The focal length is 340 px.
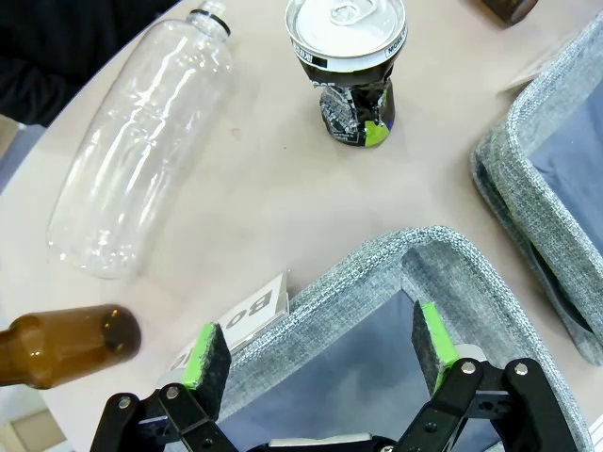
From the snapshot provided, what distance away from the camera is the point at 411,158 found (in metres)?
0.244

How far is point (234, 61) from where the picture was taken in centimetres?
27.6

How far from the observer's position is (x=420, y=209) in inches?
9.44

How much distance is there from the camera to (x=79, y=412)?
0.271 m

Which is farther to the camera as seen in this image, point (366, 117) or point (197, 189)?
point (197, 189)

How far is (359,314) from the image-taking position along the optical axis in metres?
0.234

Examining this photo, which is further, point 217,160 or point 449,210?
point 217,160

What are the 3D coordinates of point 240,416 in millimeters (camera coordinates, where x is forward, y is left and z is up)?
(242, 50, -148)

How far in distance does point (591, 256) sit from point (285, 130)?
0.747 ft

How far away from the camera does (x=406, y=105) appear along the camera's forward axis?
0.249 metres

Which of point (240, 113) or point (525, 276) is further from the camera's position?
point (240, 113)

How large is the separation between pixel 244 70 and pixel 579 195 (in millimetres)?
302

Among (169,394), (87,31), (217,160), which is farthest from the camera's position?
(87,31)

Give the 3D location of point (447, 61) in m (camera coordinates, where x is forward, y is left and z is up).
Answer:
(0.246, -0.120, 0.142)

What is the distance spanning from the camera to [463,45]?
0.245 meters

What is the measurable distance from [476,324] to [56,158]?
0.423 m

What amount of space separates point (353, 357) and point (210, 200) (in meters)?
0.163

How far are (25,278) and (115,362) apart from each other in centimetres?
18.7

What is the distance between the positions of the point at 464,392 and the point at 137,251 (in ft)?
0.866

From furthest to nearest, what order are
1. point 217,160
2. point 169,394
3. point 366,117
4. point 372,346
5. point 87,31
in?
1. point 87,31
2. point 217,160
3. point 372,346
4. point 366,117
5. point 169,394

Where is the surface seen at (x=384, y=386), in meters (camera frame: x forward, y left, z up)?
(0.230, -0.059, -0.115)

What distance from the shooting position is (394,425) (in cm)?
22.5

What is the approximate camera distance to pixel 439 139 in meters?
0.242
